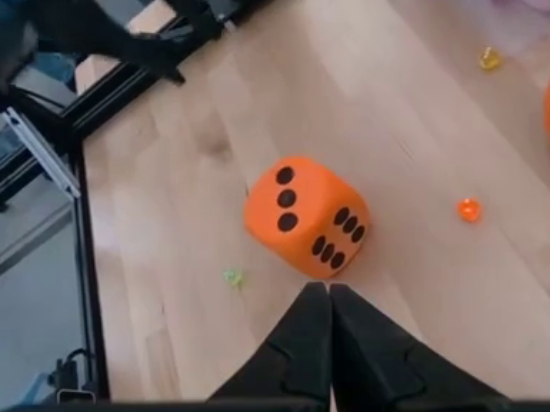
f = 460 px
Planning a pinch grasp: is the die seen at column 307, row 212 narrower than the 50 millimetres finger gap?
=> no
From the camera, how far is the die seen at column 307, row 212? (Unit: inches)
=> 14.0 inches
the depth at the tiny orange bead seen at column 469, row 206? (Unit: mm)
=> 375 millimetres
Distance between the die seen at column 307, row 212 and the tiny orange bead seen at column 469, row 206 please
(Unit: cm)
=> 13.3 centimetres
